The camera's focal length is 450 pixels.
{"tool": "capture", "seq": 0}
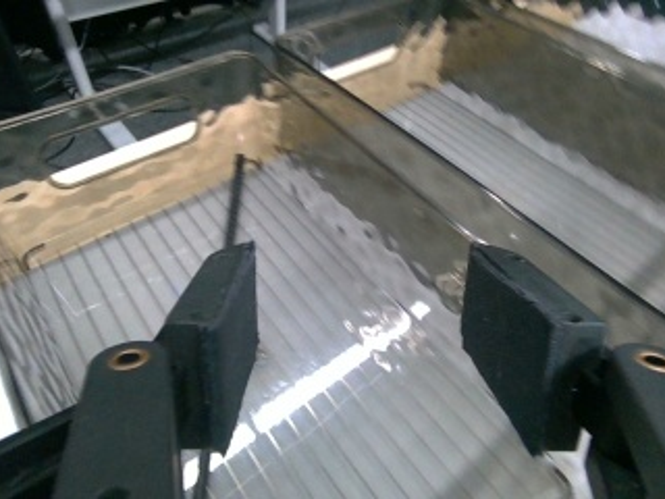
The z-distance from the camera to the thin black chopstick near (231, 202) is 27.4 cm.
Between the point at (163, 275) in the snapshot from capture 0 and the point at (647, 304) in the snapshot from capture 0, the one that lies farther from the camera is the point at (163, 275) in the snapshot from capture 0.
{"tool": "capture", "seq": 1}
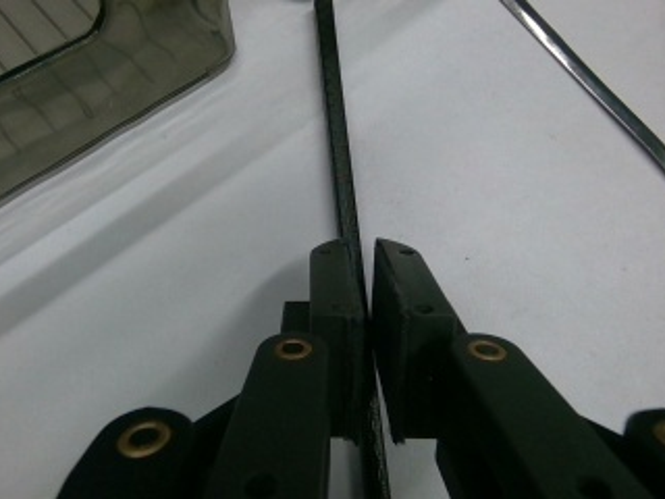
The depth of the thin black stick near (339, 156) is 13.1 cm.
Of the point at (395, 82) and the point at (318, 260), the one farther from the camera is the point at (395, 82).
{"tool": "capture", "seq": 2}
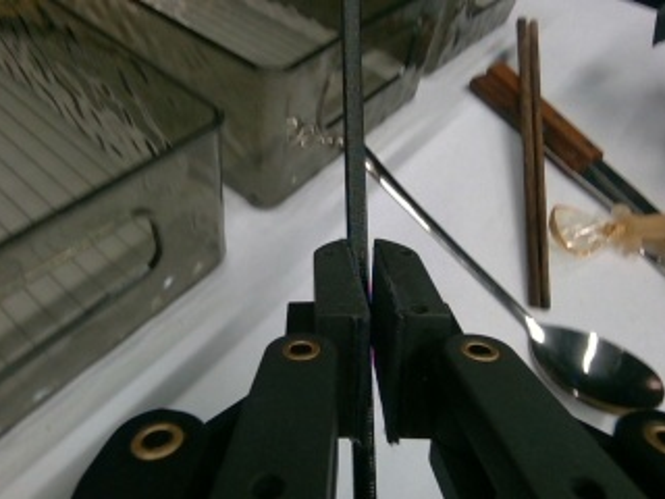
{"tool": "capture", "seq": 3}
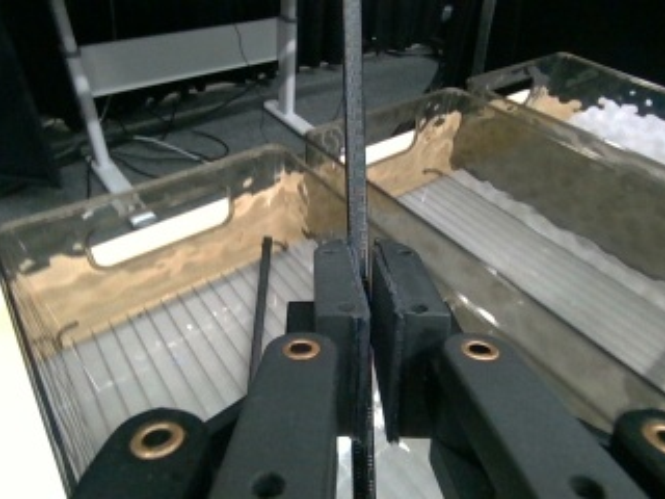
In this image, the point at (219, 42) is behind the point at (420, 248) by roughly 133.5 cm.
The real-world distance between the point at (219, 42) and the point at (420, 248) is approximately 158.4 cm.
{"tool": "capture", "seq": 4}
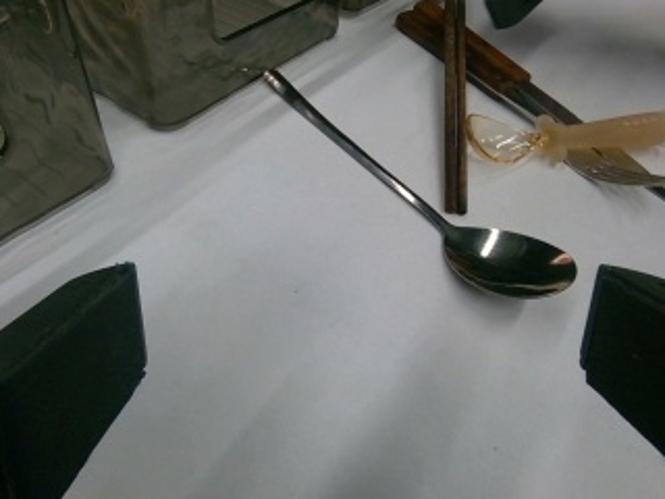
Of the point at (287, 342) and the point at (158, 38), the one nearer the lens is the point at (287, 342).
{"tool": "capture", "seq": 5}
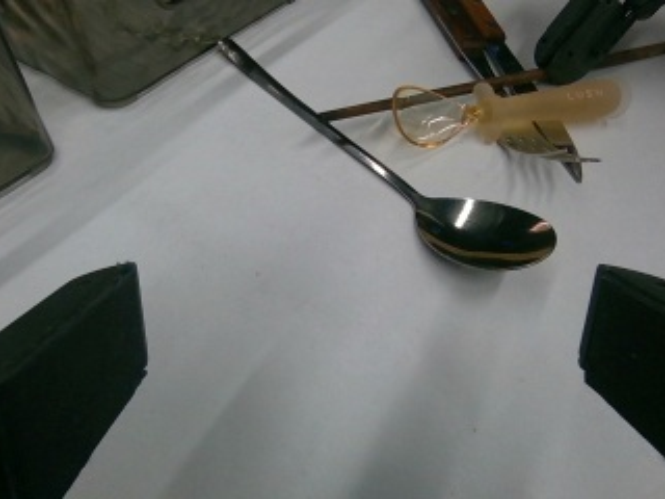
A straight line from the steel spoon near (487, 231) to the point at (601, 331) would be 8.3 cm long.
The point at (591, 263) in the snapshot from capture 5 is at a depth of 17.7 cm.
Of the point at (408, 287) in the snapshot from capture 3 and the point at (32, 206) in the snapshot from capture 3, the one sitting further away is the point at (32, 206) in the snapshot from capture 3.
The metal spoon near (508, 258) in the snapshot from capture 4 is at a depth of 16.9 cm.
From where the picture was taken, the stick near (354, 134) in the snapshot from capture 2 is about 10.8 cm away.
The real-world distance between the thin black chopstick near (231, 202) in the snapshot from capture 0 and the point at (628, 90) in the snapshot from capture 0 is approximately 24.9 cm.
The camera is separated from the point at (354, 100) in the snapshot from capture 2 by 10.8 cm.
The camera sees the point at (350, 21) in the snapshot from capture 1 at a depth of 15.4 cm.
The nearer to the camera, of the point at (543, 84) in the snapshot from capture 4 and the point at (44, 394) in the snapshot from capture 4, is the point at (44, 394) in the snapshot from capture 4.
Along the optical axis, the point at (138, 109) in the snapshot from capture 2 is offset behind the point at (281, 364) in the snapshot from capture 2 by 11.1 cm.
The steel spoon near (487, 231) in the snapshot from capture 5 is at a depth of 15.7 cm.
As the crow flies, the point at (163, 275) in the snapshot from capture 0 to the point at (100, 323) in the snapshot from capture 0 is 3.9 cm.
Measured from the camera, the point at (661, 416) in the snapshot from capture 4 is 7.2 cm away.
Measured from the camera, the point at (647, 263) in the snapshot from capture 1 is 12.5 cm away.
